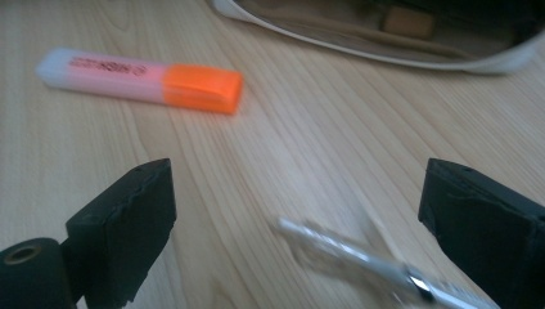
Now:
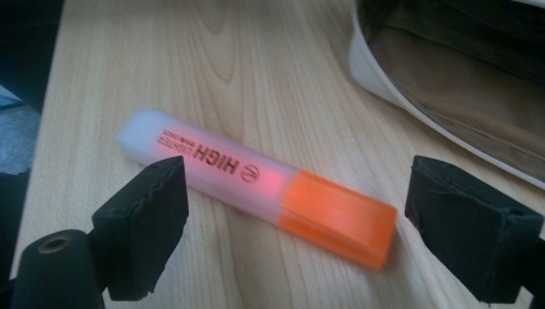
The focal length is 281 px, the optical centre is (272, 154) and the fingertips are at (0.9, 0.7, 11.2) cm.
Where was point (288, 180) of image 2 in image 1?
[166, 68]
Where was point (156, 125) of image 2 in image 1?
[66, 55]
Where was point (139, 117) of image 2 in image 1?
[52, 53]
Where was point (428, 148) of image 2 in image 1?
[272, 46]
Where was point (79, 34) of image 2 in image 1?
out of view
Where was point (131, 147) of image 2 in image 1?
[49, 73]
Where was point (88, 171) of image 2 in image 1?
[17, 104]
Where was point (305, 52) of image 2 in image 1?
[182, 1]
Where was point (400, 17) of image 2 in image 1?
out of view
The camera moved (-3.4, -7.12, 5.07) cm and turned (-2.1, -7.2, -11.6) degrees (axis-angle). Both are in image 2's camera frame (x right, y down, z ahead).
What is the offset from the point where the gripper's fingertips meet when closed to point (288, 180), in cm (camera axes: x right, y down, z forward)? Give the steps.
In image 1: (166, 68)
Lens distortion: small
Without the rotation = (166, 68) rotated by (2.1, 7.2, 11.6) degrees = (223, 44)
Parallax in y = 44 − 180 = -136 px
Pixels from centre = 44 − 154 = -110 px
Depth = (focal length × move down − pixels from centre × move ahead) / parallax = (281 × (-7.12) − (-110) × 5.07) / (-136) = (-2000.72 − (-557.7)) / (-136) = -1443.02 / (-136) = 10.6 cm
Right of the camera = (x − centre x) × depth / focal length = (288 − 272) × 10.6 / 281 = 0.6 cm
Down from the camera = (y − centre y) × depth / focal length = (180 − 154) × 10.6 / 281 = 1.0 cm
From the fingertips = (right, down, depth) − fingertips = (0.6, 1.0, 10.6) − (0.9, 0.7, 11.2) = (-0.3, 0.3, -0.6) cm
Is that point where the fingertips would close? yes
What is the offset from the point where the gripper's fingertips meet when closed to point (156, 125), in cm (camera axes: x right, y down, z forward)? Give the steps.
In image 1: (66, 55)
Lens distortion: small
Without the rotation = (66, 55) rotated by (2.1, 7.2, 11.6) degrees = (136, 17)
Parallax in y = 17 − 125 = -108 px
Pixels from centre = 17 − 154 = -137 px
Depth = (focal length × move down − pixels from centre × move ahead) / parallax = (281 × (-7.12) − (-137) × 5.07) / (-108) = (-2000.72 − (-694.59)) / (-108) = -1306.13 / (-108) = 12.1 cm
Right of the camera = (x − centre x) × depth / focal length = (156 − 272) × 12.1 / 281 = -5.0 cm
Down from the camera = (y − centre y) × depth / focal length = (125 − 154) × 12.1 / 281 = -1.2 cm
From the fingertips = (right, down, depth) − fingertips = (-5.0, -1.2, 12.1) − (0.9, 0.7, 11.2) = (-5.9, -1.9, 0.9) cm
Is that point where the fingertips would close? no
